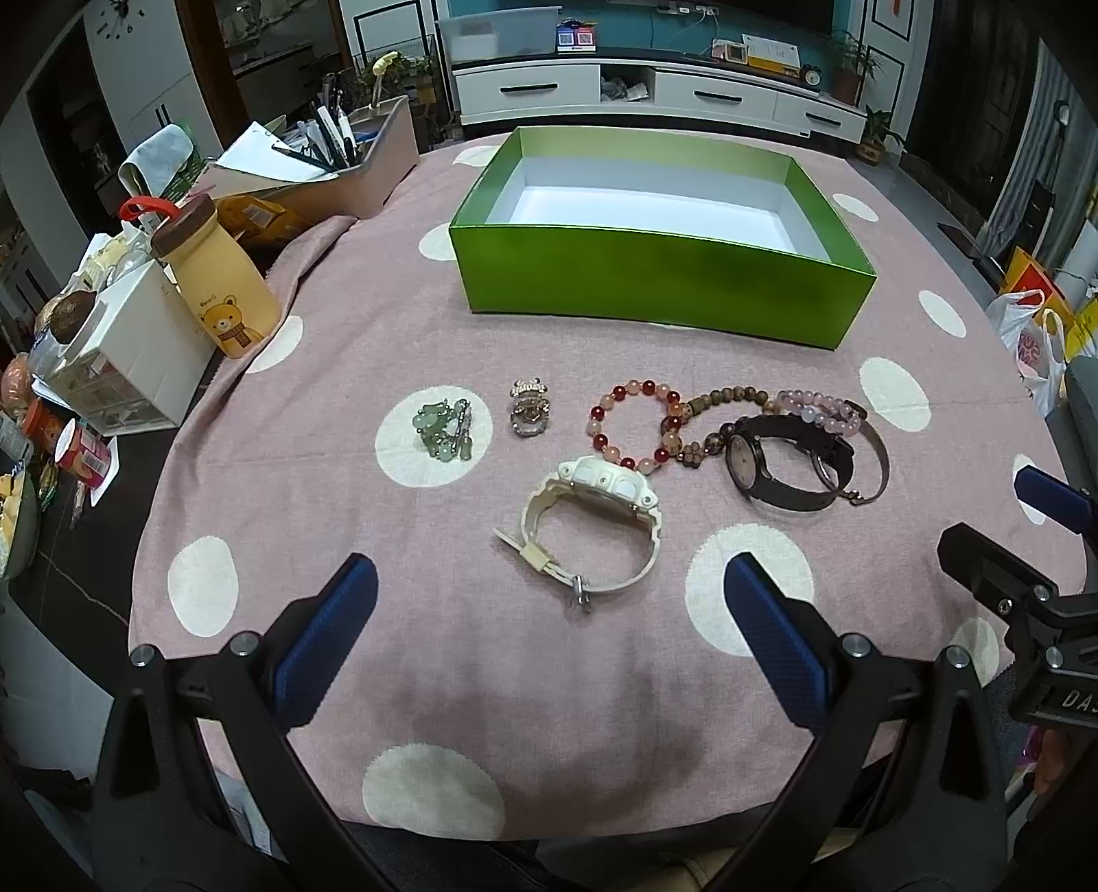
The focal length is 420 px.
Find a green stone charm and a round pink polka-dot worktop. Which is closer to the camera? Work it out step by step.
Green stone charm: at (443, 429), depth ≈ 23.1 cm
Round pink polka-dot worktop: at (331, 323), depth ≈ 30.2 cm
Comparison: 23.1 < 30.2
Answer: green stone charm
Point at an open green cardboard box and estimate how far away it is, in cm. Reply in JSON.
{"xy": [660, 274], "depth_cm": 23.8}
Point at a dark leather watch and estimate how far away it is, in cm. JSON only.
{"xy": [785, 466], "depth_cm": 21.7}
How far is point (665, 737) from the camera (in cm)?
15.1
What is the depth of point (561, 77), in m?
1.275
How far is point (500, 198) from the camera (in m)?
0.316
